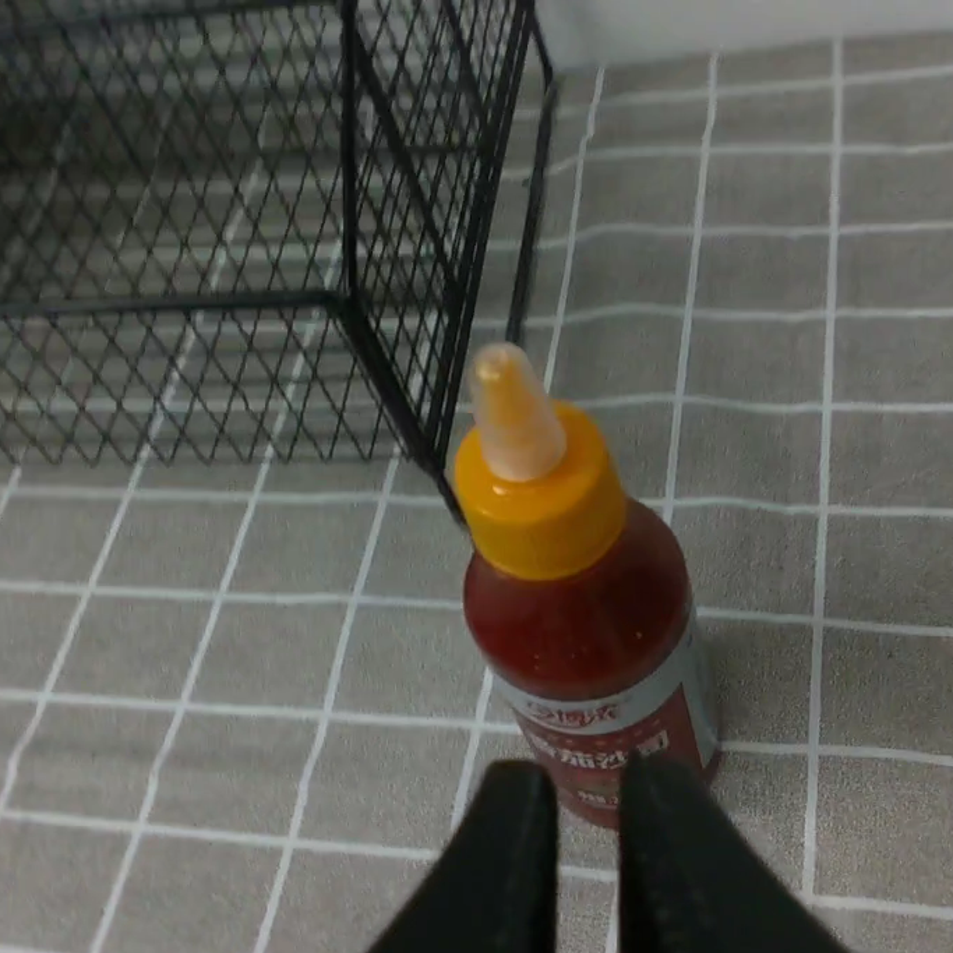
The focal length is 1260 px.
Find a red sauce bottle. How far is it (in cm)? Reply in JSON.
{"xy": [581, 609], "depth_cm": 26.8}
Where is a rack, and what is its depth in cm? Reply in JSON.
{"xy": [184, 183], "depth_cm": 53.7}
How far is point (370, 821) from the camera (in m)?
0.37
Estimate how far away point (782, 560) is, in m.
0.39
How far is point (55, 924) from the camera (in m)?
0.37
